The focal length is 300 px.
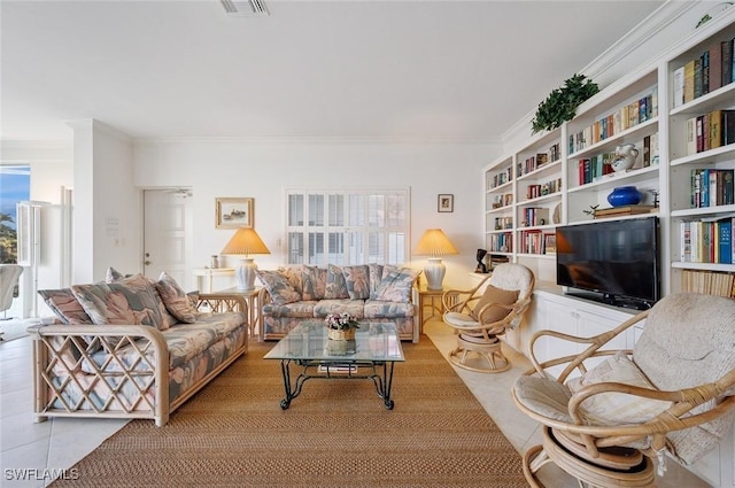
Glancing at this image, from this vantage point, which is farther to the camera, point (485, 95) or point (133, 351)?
point (485, 95)

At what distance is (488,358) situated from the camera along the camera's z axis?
2.67m

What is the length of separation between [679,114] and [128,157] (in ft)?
19.7

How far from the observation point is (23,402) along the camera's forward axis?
84.7 inches

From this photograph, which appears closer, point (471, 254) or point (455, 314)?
point (455, 314)

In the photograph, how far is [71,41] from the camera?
232cm

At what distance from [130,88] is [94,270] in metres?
2.39

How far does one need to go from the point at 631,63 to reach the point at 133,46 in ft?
12.6

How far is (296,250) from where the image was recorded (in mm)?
4480

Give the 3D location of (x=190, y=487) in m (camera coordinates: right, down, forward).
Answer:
(-0.83, 1.14, 1.42)

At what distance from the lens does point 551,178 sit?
3305mm

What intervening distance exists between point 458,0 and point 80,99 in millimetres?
3909

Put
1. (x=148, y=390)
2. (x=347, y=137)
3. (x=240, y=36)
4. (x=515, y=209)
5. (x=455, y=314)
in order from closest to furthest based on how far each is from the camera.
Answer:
(x=148, y=390), (x=240, y=36), (x=455, y=314), (x=515, y=209), (x=347, y=137)

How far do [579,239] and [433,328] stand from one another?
214cm

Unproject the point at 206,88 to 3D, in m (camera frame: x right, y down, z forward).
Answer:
(-1.60, -1.54, 3.01)

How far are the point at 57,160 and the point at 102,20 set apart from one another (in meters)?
3.82

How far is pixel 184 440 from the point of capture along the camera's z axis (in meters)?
1.74

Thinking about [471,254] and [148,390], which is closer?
[148,390]

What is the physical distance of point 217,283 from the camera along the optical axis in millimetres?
4465

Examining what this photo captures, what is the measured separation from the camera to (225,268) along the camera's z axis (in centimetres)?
447

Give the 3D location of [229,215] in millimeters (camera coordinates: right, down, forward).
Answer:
(-2040, -423, 4480)

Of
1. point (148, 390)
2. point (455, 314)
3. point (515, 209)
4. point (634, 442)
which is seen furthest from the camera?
point (515, 209)

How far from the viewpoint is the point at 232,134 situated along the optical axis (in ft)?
14.2
